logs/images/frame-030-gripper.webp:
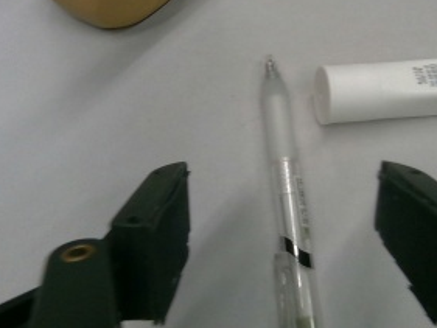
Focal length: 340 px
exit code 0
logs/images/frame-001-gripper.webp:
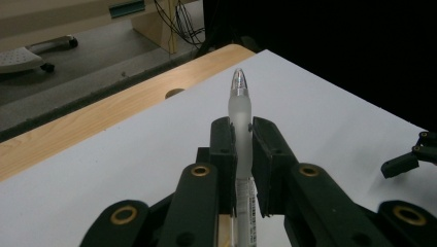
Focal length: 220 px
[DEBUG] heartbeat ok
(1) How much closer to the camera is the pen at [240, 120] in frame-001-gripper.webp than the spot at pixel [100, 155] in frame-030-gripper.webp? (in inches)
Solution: 2.2 in.
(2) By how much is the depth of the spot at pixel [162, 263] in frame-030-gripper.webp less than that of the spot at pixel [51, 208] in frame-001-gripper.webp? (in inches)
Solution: 7.4 in.
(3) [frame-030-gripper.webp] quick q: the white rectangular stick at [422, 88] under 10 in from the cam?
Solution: Yes.
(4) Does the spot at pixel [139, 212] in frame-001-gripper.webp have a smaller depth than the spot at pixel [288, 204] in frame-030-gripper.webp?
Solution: Yes.
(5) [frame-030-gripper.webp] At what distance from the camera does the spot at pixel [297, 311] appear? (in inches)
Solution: 4.8 in.
